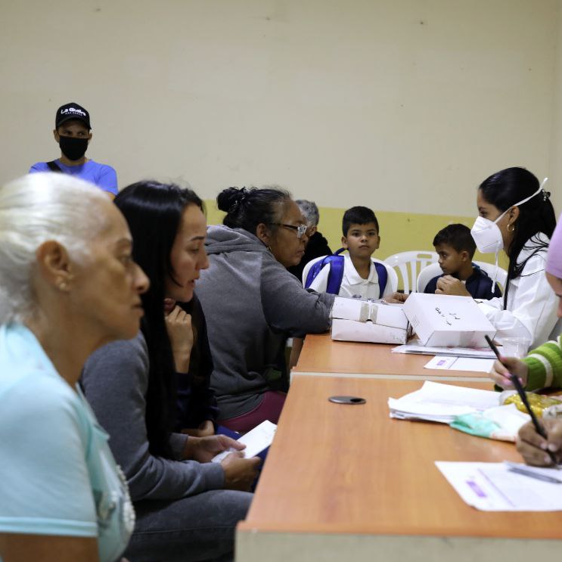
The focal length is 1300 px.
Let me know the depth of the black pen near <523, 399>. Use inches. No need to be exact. 79 in.
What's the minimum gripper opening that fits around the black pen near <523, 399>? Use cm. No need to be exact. 1 cm.
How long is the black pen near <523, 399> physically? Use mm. 233 mm.
